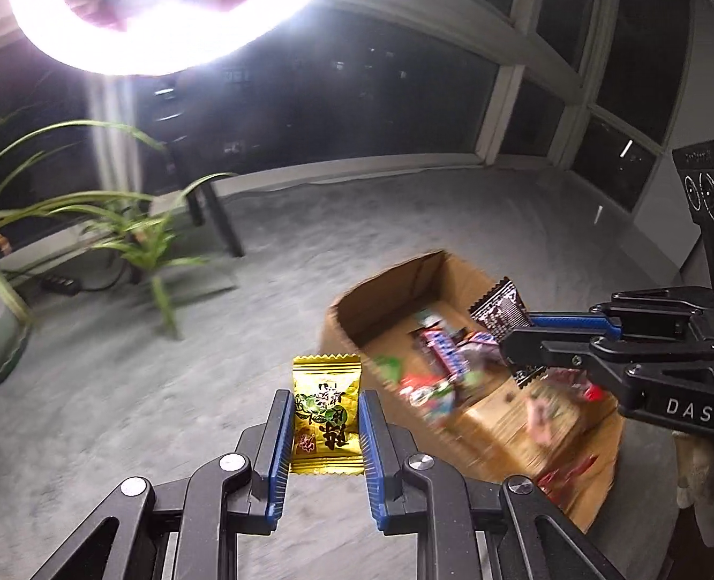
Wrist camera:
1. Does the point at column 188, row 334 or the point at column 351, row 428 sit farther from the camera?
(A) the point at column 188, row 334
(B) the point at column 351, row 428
A
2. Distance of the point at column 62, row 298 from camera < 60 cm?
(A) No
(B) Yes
B
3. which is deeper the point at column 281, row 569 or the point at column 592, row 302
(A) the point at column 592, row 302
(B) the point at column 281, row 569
A
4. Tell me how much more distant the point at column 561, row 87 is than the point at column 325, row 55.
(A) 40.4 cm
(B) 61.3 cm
A
